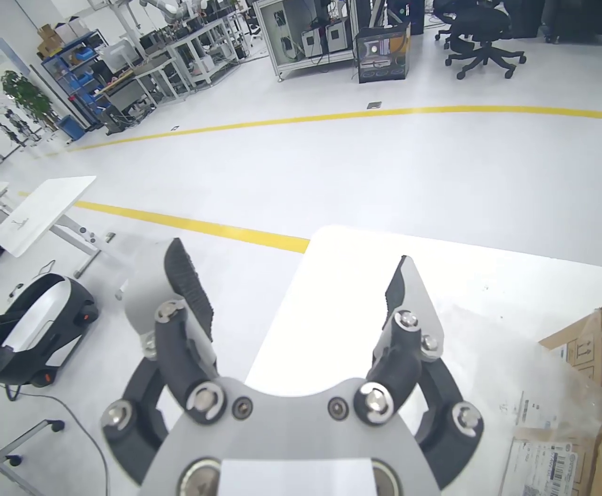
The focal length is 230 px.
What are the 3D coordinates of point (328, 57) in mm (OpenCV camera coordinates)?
(406, -2214, 2480)

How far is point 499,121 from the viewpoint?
56.30 inches

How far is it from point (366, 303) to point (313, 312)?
107 millimetres

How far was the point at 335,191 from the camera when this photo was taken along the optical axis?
58.75 inches

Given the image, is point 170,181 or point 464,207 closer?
point 464,207

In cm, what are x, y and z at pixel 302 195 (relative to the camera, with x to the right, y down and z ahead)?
(6.1, -37.5, 156.2)

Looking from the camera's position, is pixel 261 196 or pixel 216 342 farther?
pixel 261 196

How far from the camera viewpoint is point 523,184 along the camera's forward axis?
113.1cm

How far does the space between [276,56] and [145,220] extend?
2.520 meters

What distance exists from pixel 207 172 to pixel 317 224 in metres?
1.330

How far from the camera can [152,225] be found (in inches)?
73.76

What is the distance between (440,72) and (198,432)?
9.586ft

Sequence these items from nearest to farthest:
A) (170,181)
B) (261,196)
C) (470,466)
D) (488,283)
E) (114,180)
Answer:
(470,466) < (488,283) < (261,196) < (170,181) < (114,180)

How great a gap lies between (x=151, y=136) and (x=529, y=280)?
4.055 m

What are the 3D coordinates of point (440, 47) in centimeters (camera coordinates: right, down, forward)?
(160.9, -221.7, 226.2)

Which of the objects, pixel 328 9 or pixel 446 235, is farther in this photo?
pixel 328 9

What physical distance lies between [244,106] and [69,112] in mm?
4026

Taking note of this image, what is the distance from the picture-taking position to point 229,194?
1.814 metres

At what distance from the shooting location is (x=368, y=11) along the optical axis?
2010 millimetres

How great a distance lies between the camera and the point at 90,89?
3.628 metres

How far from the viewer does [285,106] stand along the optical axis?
7.916 feet

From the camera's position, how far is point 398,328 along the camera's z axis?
3.23 inches

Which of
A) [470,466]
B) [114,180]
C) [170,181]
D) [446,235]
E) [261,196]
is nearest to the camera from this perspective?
[470,466]
